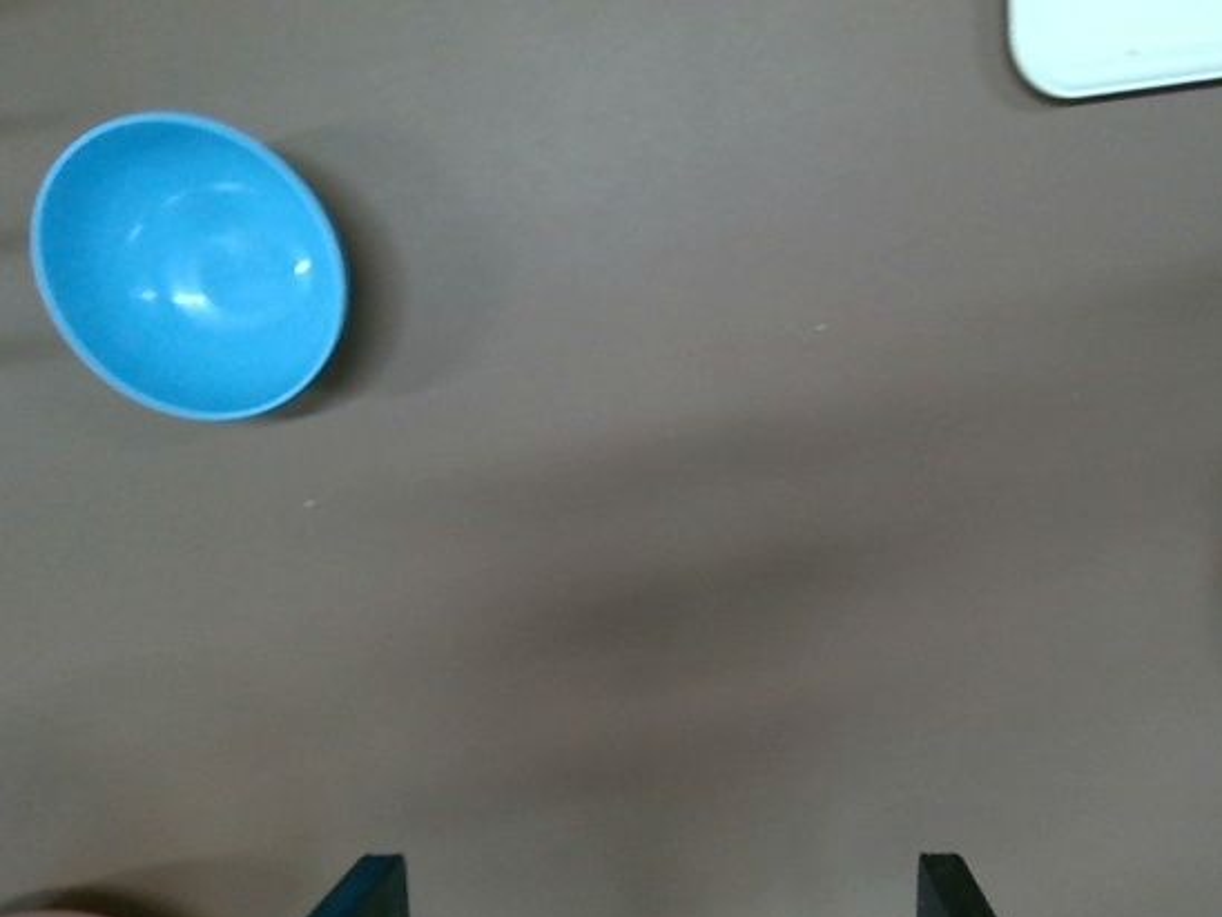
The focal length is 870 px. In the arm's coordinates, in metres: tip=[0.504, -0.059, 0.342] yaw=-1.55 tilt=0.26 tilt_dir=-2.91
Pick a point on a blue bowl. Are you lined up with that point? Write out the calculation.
Blue bowl: at (186, 255)
Spot straight below the gripper: (665, 446)
Error right in the image: about -0.238 m
Error up in the image: about 0.111 m
Image right, in the arm's axes = (cos(yaw), sin(yaw)) = (cos(-1.55), sin(-1.55)) = (0.021, -1.000)
Image up, in the arm's axes = (-sin(yaw), cos(yaw)) = (1.000, 0.021)
Move = error right * image right + error up * image up = -0.238 * (0.021, -1.000) + 0.111 * (1.000, 0.021) = (0.106, 0.240) m
Target = tip + move = (0.504, -0.059) + (0.106, 0.240) = (0.610, 0.181) m
Distance to move = sqrt(0.106^2 + 0.240^2) = 0.262 m
Lined up (within 0.02 m)? 0.262 >= 0.02, so no
